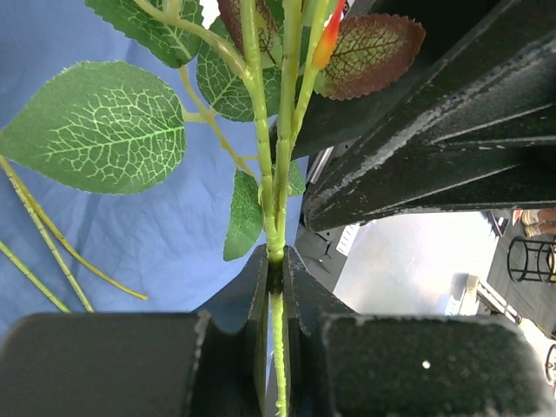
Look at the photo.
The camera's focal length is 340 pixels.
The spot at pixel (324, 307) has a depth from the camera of 3.2 in.
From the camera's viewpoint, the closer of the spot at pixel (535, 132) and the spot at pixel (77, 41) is the spot at pixel (535, 132).
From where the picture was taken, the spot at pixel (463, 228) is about 30.3 in away.
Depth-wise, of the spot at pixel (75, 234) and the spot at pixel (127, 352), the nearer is the spot at pixel (127, 352).
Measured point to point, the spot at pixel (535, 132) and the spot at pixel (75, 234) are 15.4 in apart.
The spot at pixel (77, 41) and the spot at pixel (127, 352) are 16.5 in apart.
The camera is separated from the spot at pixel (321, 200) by 3.8 in.
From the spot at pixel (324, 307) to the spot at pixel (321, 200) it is 1.2 in.
